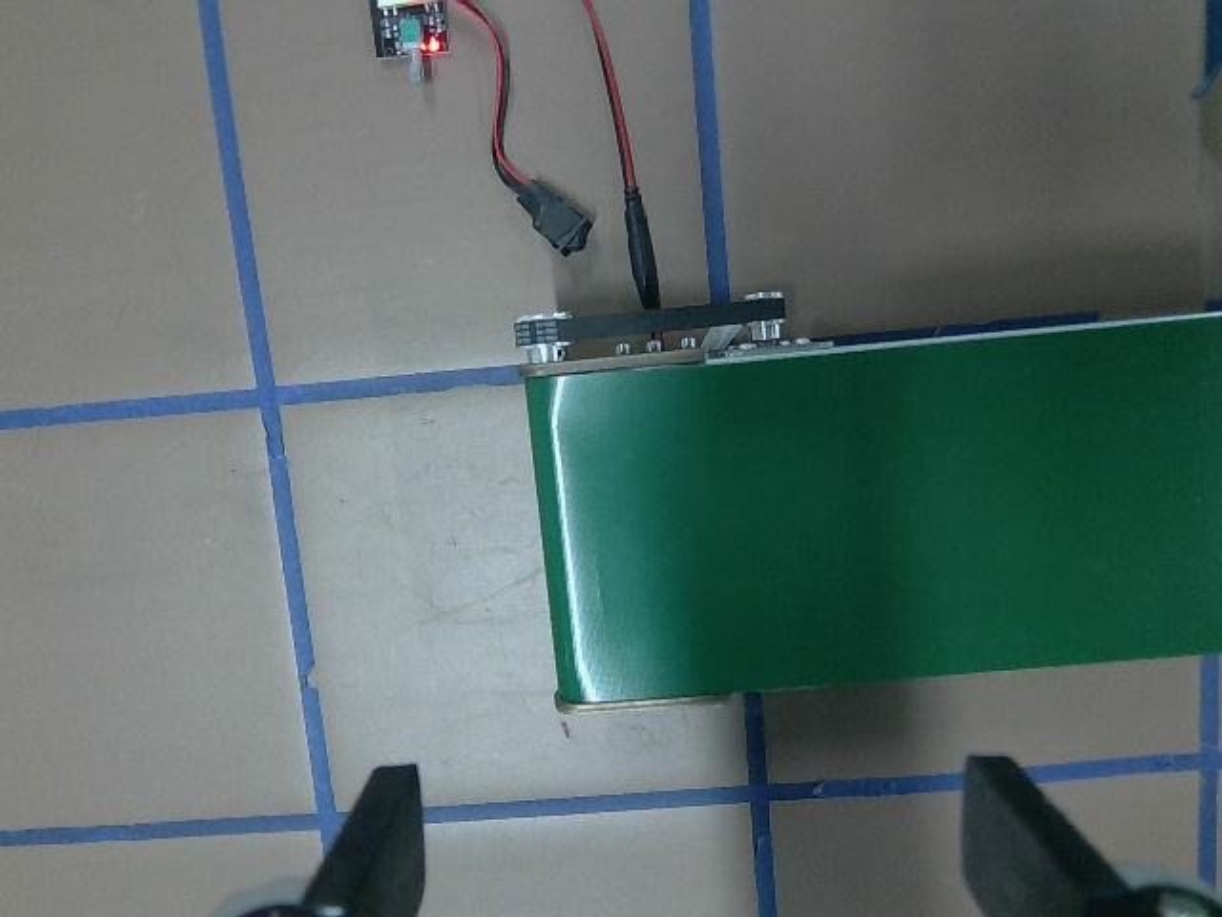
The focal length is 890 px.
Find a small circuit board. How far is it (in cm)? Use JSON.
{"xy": [409, 29], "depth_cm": 42.2}
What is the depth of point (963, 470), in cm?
38.3
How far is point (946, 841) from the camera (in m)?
0.480
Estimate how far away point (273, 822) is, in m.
0.494
